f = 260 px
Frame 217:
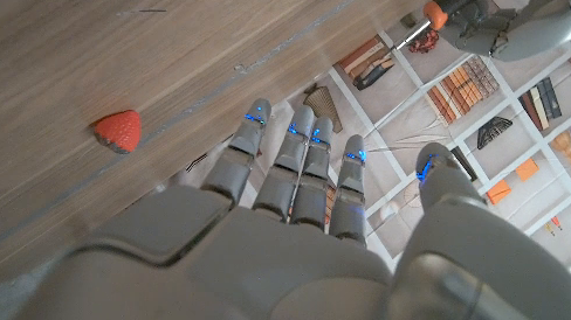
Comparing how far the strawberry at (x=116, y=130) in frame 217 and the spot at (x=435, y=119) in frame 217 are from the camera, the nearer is the strawberry at (x=116, y=130) in frame 217.
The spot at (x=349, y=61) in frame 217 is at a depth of 67.6cm.
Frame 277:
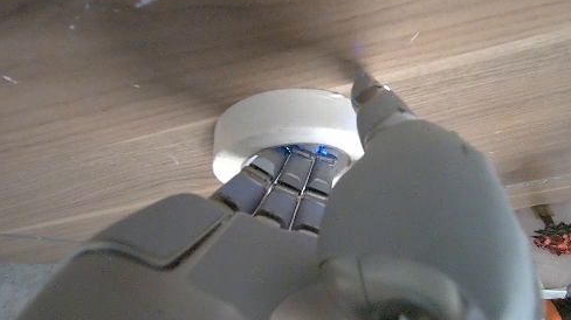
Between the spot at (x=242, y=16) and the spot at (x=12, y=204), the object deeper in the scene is the spot at (x=12, y=204).
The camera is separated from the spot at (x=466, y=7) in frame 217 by 31.1cm.
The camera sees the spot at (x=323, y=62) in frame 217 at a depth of 61.6cm.
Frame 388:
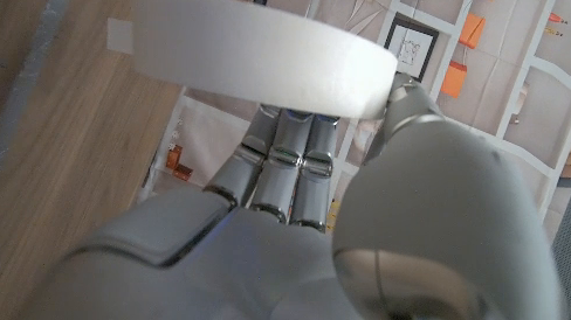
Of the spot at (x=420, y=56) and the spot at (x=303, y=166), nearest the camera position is the spot at (x=303, y=166).
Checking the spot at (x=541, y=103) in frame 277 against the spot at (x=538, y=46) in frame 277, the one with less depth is the spot at (x=538, y=46) in frame 277.
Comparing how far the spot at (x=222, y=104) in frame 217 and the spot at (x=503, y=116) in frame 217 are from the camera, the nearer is the spot at (x=222, y=104) in frame 217.
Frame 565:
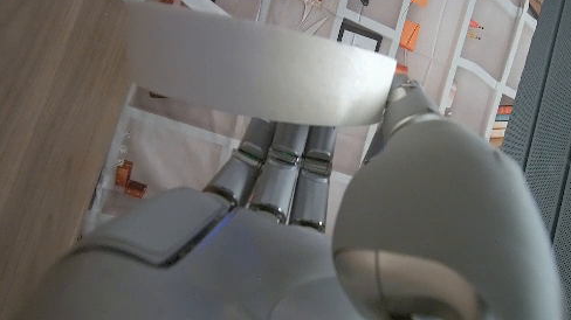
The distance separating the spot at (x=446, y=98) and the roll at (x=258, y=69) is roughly 65.5cm.
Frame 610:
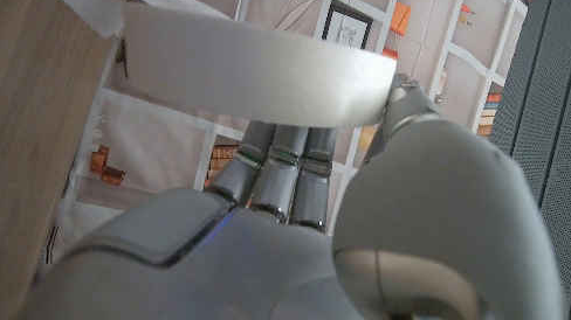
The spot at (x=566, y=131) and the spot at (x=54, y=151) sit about 169.2cm from each other.
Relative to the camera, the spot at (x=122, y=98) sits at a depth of 52.3cm.
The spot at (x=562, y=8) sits 117.1cm from the camera.
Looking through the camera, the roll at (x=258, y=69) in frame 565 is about 8.2cm away.
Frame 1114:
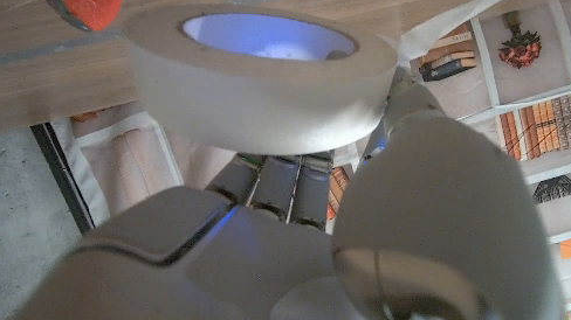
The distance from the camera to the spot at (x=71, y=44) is 29.4cm.
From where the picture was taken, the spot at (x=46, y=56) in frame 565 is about 35.9cm away.
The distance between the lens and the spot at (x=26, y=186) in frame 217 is 36.0cm.
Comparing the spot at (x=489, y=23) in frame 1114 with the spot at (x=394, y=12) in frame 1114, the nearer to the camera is the spot at (x=394, y=12) in frame 1114.
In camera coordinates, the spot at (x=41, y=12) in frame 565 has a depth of 33.7cm.
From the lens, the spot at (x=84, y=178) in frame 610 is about 52.4cm away.
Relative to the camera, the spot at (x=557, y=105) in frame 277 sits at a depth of 16.4cm.
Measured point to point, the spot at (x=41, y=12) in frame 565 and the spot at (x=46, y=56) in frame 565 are 4.6cm apart.
